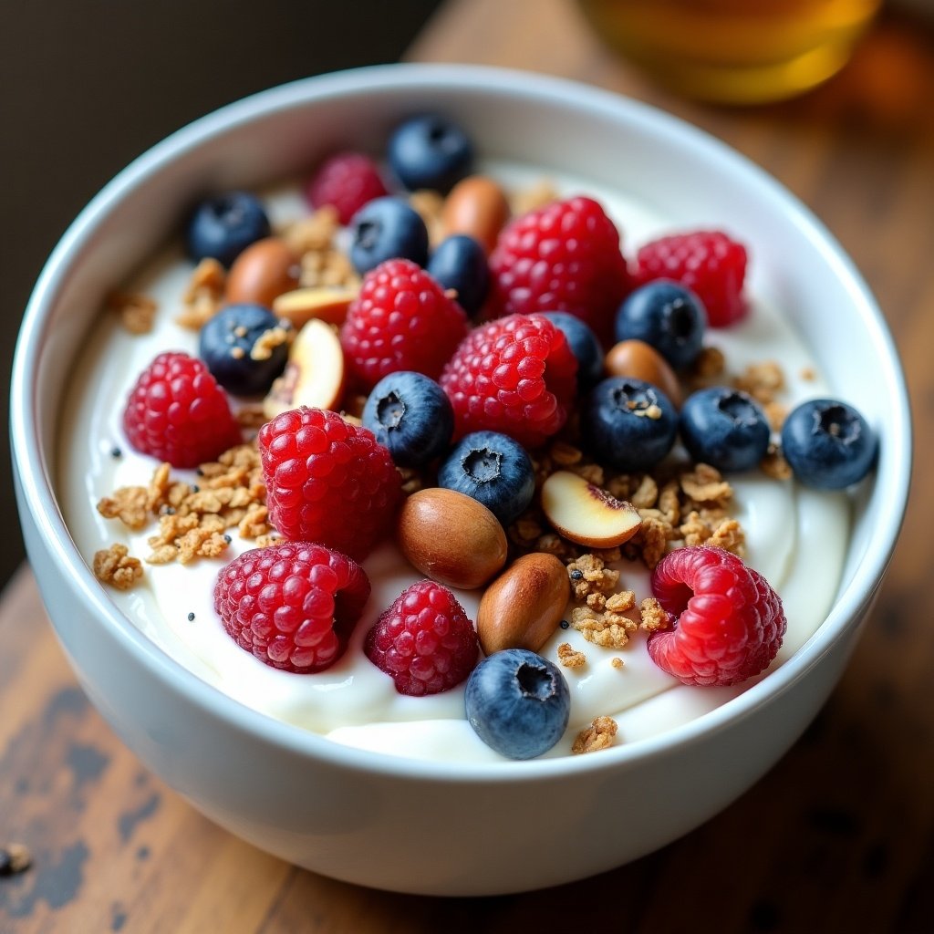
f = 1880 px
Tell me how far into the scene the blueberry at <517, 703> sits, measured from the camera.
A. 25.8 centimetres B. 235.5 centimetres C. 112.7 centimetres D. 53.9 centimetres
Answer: A. 25.8 centimetres
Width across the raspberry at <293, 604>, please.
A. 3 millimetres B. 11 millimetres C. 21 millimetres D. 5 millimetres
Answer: C. 21 millimetres
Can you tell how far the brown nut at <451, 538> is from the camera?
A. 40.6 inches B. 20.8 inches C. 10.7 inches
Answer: C. 10.7 inches
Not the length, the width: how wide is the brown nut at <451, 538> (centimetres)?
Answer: 1.3 centimetres.
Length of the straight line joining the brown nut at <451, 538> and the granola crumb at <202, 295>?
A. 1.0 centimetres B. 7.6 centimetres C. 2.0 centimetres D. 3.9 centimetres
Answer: B. 7.6 centimetres
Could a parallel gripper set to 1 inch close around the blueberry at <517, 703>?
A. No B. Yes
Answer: B. Yes
